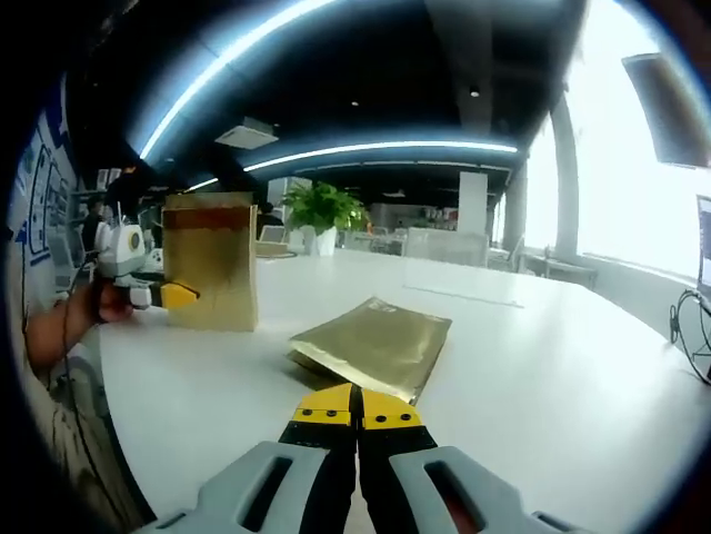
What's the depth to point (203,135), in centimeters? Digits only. 305.6
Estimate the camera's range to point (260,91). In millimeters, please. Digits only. 2263
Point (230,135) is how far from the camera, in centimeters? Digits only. 303.1
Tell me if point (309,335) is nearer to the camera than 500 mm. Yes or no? yes
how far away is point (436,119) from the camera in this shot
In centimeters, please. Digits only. 289.5
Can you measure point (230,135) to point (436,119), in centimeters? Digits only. 336.6
